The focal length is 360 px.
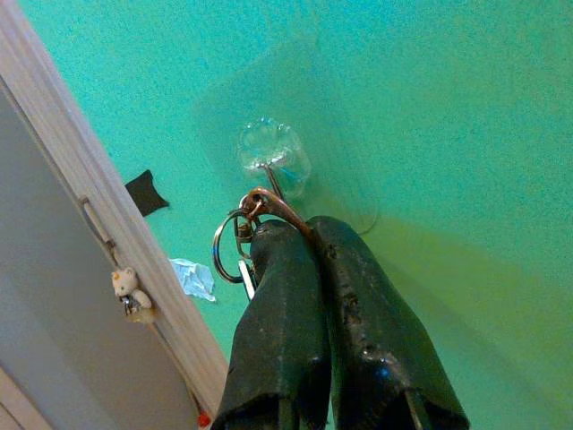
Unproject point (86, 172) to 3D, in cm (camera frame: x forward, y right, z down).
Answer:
(47.5, -26.6, -5.3)

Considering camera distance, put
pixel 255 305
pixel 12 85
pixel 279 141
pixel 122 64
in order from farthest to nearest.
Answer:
pixel 12 85 → pixel 122 64 → pixel 279 141 → pixel 255 305

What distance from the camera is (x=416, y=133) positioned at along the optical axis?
0.094 metres

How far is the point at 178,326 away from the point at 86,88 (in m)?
0.419

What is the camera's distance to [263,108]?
115 millimetres

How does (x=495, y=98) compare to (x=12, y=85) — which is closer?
(x=495, y=98)

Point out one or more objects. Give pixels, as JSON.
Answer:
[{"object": "clear suction-cup hook", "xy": [274, 153]}]

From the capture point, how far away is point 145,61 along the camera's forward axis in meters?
0.135

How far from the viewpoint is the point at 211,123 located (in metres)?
0.130

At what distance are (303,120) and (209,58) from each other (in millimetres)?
39

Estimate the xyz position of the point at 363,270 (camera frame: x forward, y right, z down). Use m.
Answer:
(0.076, 0.016, 0.012)

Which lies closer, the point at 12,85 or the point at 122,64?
the point at 122,64

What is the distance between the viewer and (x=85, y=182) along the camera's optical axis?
48.9 centimetres

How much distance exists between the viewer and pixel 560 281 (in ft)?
0.306

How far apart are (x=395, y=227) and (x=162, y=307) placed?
485 mm

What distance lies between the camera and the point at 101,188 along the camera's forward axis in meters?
0.467

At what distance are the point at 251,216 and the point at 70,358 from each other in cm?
67.1

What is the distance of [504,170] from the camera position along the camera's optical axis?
0.088 metres
